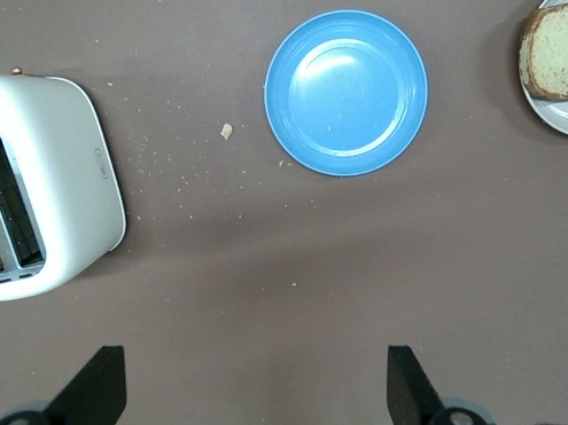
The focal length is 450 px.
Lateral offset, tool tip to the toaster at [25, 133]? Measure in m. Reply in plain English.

Around 0.235 m to the left.

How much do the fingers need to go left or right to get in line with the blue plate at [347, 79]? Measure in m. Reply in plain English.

Best guess: 0.085 m to the right.

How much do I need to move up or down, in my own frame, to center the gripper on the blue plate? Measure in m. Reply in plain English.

0.161 m up in the wrist view.

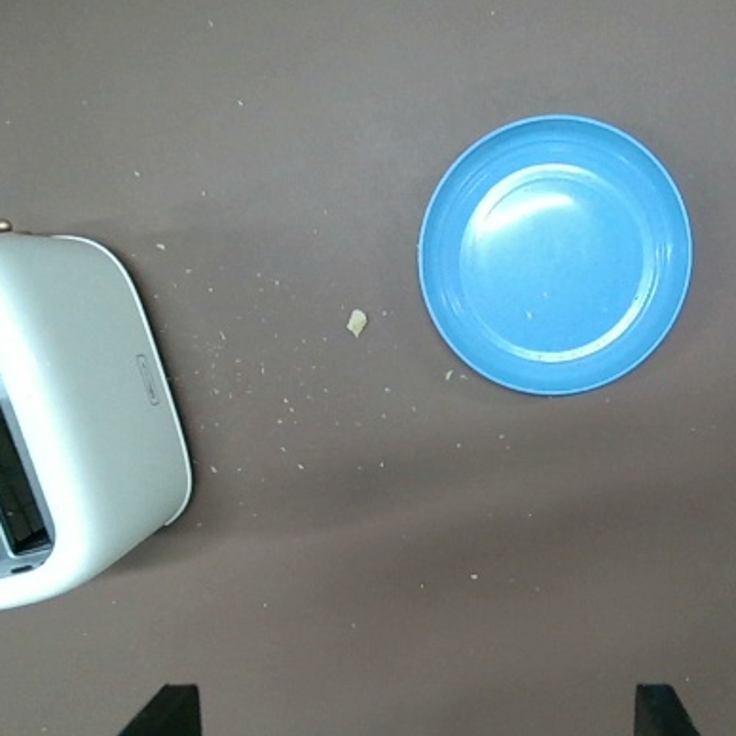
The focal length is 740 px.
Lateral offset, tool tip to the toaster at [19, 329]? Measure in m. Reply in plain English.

Around 0.242 m to the left.

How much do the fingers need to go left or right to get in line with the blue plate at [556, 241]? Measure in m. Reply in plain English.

Best guess: 0.076 m to the right.

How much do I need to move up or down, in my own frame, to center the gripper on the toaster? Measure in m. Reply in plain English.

0.092 m up in the wrist view.

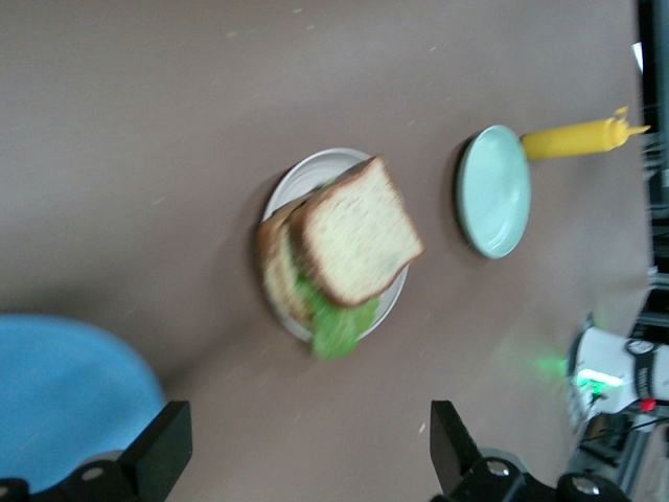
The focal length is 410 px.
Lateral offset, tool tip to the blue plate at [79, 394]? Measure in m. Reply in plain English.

Around 0.170 m to the left.

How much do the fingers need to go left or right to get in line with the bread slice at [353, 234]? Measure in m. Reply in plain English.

Best guess: 0.024 m to the right.

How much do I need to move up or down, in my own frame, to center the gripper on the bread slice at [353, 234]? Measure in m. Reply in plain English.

0.063 m up in the wrist view.

